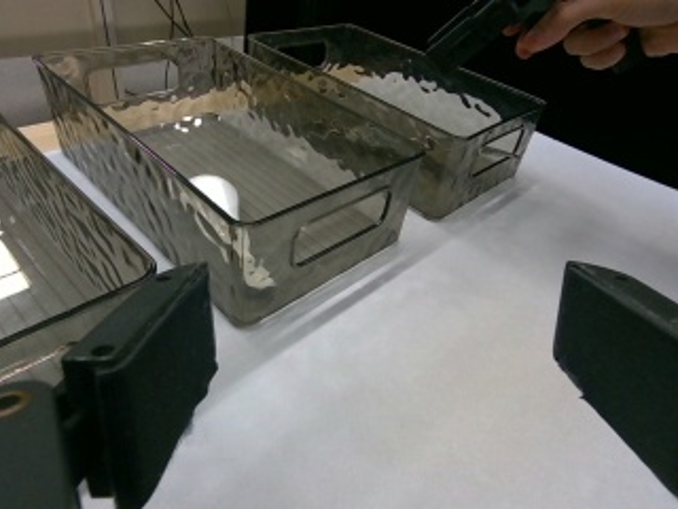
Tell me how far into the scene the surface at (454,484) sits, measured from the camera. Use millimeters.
About 213 mm
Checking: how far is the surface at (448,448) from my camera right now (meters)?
About 0.227 m
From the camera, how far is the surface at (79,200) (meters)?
About 0.221 m
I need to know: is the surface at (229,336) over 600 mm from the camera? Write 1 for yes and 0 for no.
0
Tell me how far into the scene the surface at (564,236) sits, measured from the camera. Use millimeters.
About 391 mm
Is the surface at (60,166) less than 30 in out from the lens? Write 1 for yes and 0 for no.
1
